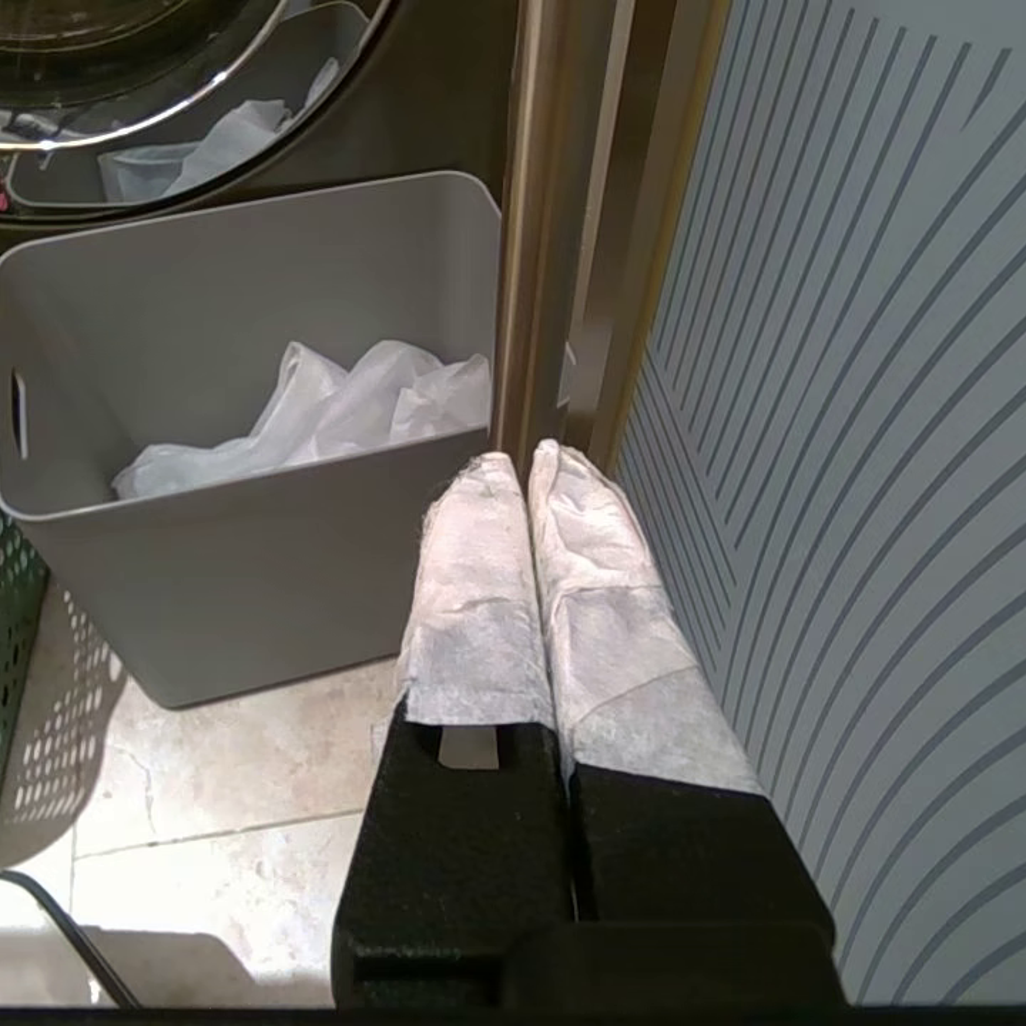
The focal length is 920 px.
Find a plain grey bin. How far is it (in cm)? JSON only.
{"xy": [244, 572], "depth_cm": 61.6}
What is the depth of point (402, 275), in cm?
76.8
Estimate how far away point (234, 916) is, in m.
0.672
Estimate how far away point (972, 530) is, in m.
0.205
